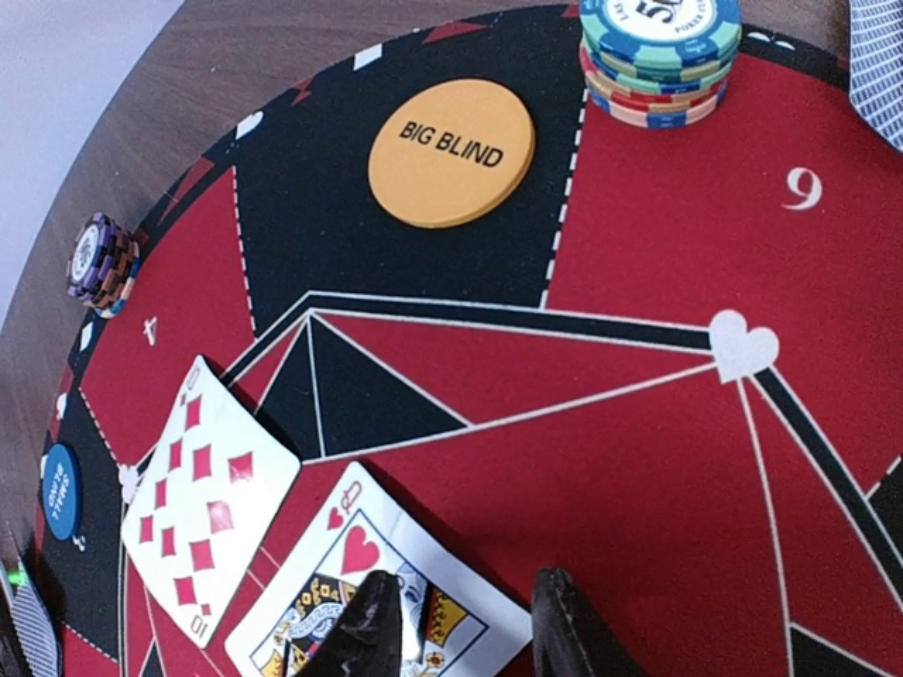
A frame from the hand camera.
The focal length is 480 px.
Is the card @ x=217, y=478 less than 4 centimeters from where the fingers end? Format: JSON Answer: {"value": false}
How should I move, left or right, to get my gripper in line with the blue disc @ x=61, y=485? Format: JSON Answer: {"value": "left"}
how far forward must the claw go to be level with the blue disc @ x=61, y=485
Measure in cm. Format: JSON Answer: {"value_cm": 6.4}
